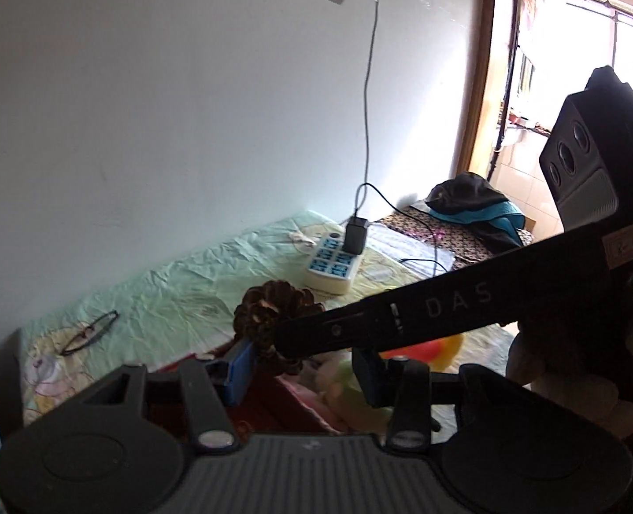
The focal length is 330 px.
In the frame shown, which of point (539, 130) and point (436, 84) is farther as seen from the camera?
point (539, 130)

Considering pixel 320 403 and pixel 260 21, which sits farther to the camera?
pixel 260 21

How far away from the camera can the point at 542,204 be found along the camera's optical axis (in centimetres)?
220.0

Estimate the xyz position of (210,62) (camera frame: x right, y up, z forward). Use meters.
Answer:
(-0.200, 0.372, 0.520)

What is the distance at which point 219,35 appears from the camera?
0.500 meters

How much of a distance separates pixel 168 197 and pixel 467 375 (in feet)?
2.074

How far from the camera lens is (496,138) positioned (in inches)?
58.87

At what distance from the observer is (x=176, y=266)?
0.649 meters

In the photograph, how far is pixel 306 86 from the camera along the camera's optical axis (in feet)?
2.285

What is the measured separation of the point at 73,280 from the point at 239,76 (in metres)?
0.522

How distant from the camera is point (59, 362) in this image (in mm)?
399

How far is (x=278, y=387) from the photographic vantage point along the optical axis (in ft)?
0.981

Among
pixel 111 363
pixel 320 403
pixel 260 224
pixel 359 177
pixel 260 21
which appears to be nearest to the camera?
pixel 320 403

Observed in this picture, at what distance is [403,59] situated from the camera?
2.835 feet

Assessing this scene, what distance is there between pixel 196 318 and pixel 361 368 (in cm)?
47.6

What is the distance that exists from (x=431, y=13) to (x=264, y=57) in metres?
0.702

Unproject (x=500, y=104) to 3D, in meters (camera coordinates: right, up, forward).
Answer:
(0.955, 0.796, 1.376)
